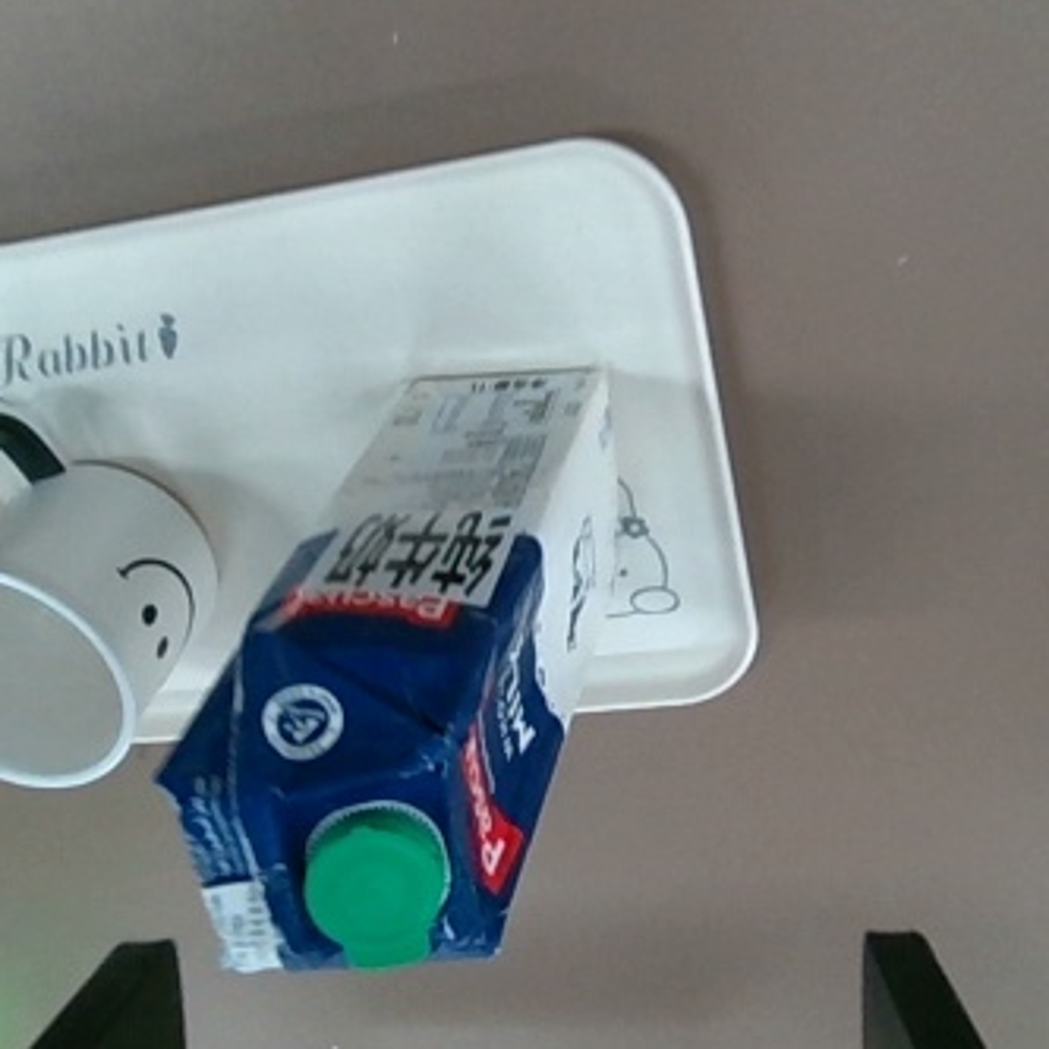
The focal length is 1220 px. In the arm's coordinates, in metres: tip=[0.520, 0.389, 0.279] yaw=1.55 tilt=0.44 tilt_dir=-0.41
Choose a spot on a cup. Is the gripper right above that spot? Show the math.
Cup: pixel (23, 650)
Going straight down, the gripper lands at: (709, 276)
Gap right in the picture: about -0.249 m
Gap up in the picture: about -0.137 m
Picture right, in the arm's axes = (cos(yaw), sin(yaw)) = (cos(1.55), sin(1.55)) = (0.021, 1.000)
Picture up, in the arm's axes = (-sin(yaw), cos(yaw)) = (-1.000, 0.021)
Move = gap right * picture right + gap up * picture up = -0.249 * (0.021, 1.000) + (-0.137) * (-1.000, 0.021) = (0.132, -0.252) m
Goal = tip + move = (0.520, 0.389) + (0.132, -0.252) = (0.652, 0.137) m
Length of the move = sqrt(0.132^2 + (-0.252)^2) = 0.284 m
Lined up (within 0.02 m)? 0.284 >= 0.02, so no
